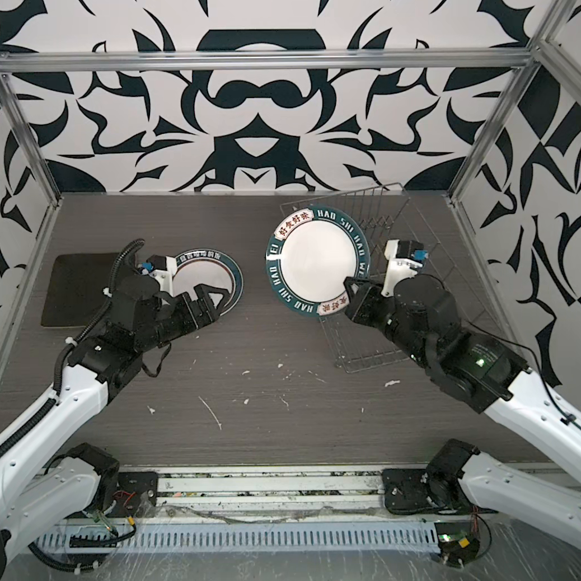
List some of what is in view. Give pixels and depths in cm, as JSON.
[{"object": "dark square plate", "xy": [64, 270], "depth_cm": 104.9}]
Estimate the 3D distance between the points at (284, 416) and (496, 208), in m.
0.77
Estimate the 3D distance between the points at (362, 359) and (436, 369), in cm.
38.8
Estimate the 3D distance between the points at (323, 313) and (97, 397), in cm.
39.7
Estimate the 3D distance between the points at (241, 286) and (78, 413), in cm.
54.2
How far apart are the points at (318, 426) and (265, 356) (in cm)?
17.7
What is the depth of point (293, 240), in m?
0.80
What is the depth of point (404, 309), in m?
0.54
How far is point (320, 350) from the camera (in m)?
0.91
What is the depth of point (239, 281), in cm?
103.4
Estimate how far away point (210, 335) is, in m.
0.96
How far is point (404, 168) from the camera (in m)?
1.23
